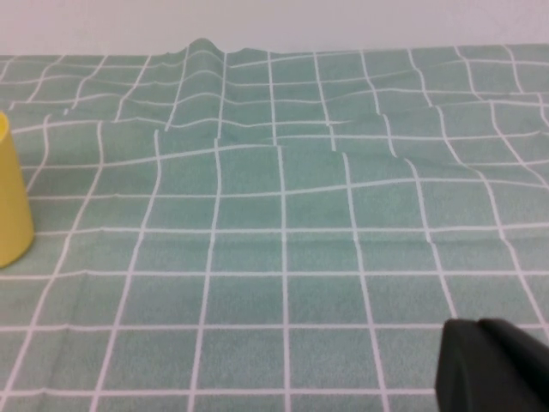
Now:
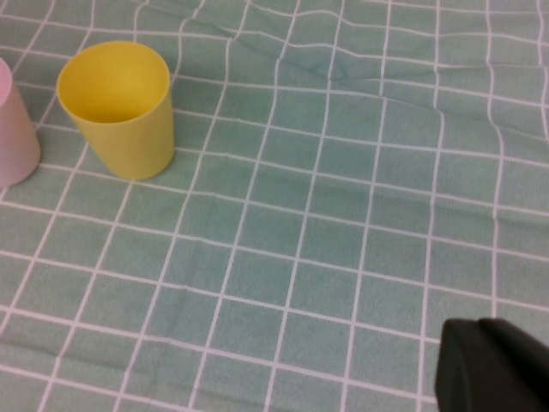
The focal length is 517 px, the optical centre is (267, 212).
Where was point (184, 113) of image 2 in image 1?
[50, 199]
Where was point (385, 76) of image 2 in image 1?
[277, 135]
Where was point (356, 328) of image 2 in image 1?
[292, 396]
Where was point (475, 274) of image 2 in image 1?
[427, 302]
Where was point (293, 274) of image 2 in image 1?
[198, 345]
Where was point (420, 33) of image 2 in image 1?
[306, 101]
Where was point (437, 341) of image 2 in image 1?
[403, 391]
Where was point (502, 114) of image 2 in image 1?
[406, 151]
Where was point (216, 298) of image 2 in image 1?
[90, 397]
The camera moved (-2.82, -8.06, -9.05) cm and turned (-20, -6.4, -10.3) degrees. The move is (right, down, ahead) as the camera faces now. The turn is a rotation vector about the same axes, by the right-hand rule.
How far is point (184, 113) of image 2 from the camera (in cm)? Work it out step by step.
In image 1: (50, 199)
Lens distortion: small
With the camera's turn undone = (50, 199) rotated by (20, 6.4, 10.3) degrees = (123, -22)
Parallax in y = -22 - 113 = -135 px
Pixels from centre = -22 - 212 = -234 px
Depth = (focal length × move down - pixels from centre × move ahead) / parallax = (517 × (-8.06) - (-234) × (-9.05)) / (-135) = (-4167.02 - 2117.7) / (-135) = -6284.72 / (-135) = 46.6 cm
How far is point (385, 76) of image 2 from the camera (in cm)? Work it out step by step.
In image 1: (277, 135)
Lens distortion: small
With the camera's turn undone = (277, 135) rotated by (20, 6.4, 10.3) degrees = (374, -60)
Parallax in y = -60 - 76 = -136 px
Pixels from centre = -60 - 212 = -272 px
Depth = (focal length × move down - pixels from centre × move ahead) / parallax = (517 × (-8.06) - (-272) × (-9.05)) / (-136) = (-4167.02 - 2461.6) / (-136) = -6628.62 / (-136) = 48.7 cm
